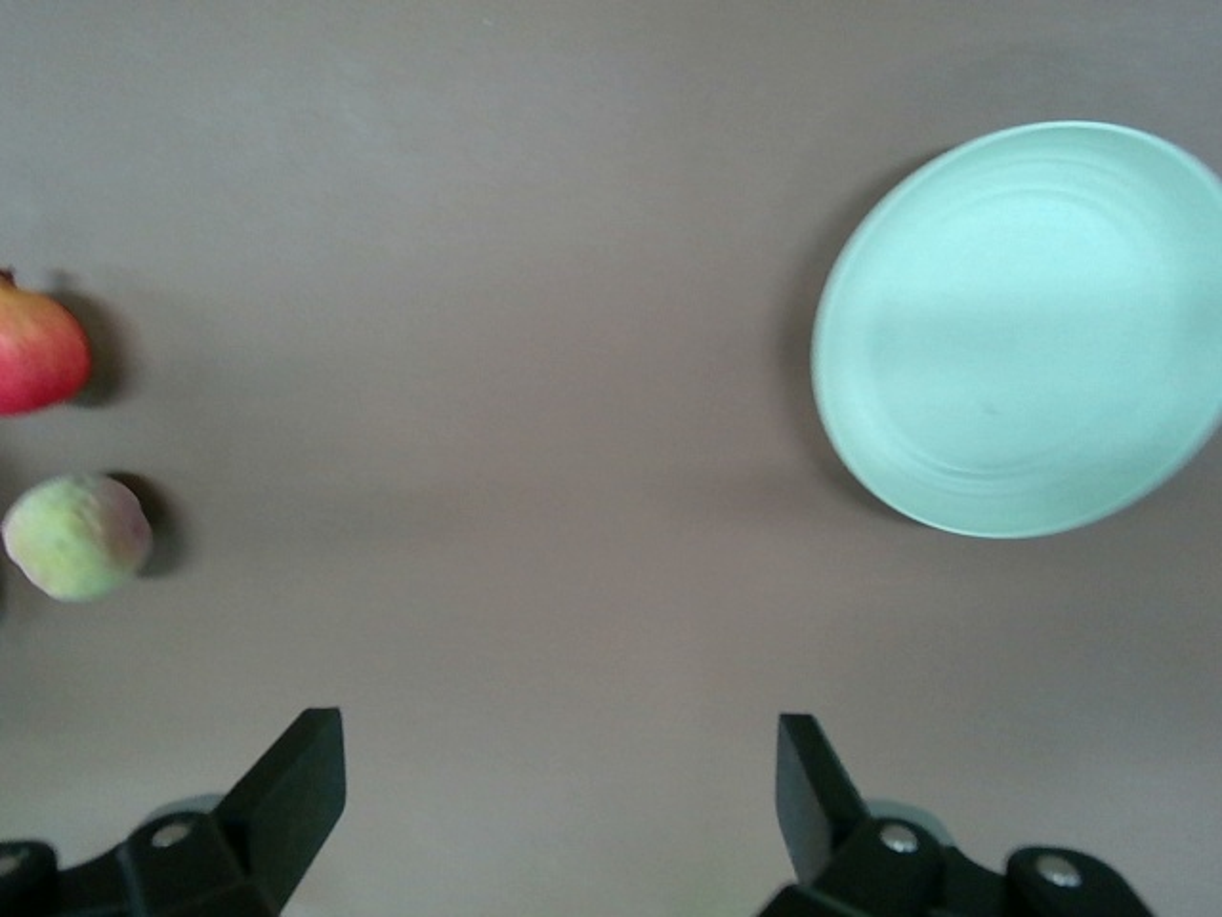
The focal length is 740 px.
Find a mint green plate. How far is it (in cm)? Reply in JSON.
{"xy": [1016, 352], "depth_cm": 41.9}
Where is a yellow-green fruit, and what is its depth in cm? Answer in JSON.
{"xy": [79, 535], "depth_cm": 45.8}
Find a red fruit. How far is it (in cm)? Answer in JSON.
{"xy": [44, 344], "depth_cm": 43.0}
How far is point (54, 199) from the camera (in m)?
0.448
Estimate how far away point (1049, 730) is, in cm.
49.9
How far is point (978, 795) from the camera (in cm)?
52.1
